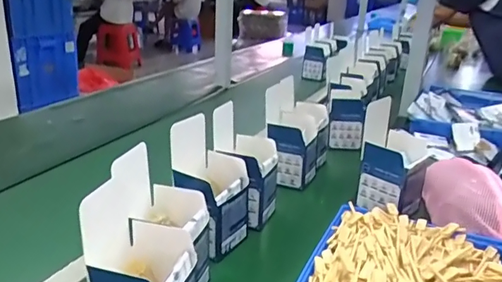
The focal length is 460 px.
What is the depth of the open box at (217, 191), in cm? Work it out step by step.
Edge pixels: (182, 119), (241, 241)
Actual size ≈ 19.4 cm
Size in pixels = √((241 - 182)² + (241 - 119)²) = 136 px
Distance = focal length · actual size / size in pixels = 460 · 19.4 / 136 = 65.6 cm
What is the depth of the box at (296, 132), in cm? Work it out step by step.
Edge pixels: (291, 75), (294, 188)
Actual size ≈ 22.6 cm
Size in pixels = √((294 - 291)² + (188 - 75)²) = 113 px
Distance = focal length · actual size / size in pixels = 460 · 22.6 / 113 = 92.0 cm
